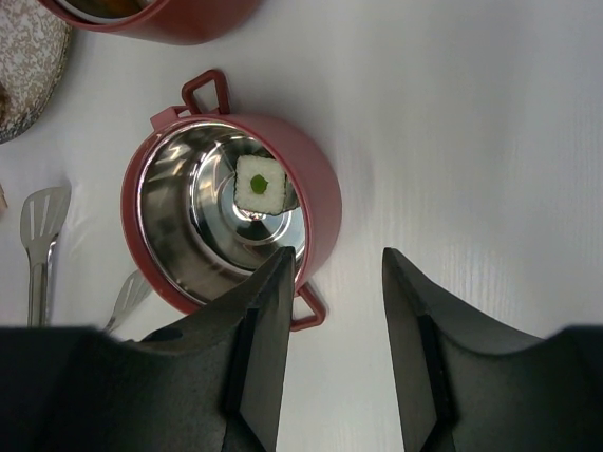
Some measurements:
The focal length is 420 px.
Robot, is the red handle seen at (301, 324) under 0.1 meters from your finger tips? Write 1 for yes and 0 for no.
0
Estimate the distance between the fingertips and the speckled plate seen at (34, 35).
Approx. 0.377 meters.
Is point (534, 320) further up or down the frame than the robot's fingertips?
Down.
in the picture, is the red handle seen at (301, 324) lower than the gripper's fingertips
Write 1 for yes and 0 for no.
1.
